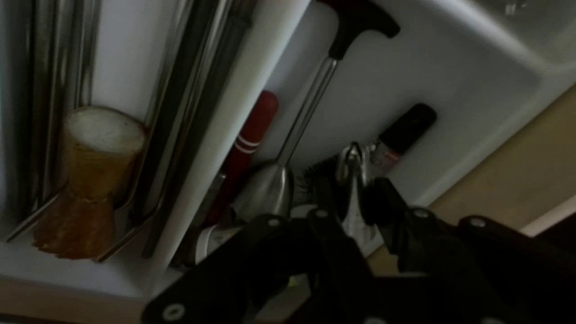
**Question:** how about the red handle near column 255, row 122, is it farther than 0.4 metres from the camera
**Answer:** nope

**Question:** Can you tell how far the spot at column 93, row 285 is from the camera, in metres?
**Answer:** 0.244

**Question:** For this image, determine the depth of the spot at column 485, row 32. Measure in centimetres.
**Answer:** 14.7

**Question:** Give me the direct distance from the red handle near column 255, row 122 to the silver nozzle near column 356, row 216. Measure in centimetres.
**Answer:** 7.5

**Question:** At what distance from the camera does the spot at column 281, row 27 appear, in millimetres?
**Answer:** 133

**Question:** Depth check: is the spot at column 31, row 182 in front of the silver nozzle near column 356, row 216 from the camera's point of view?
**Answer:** nope

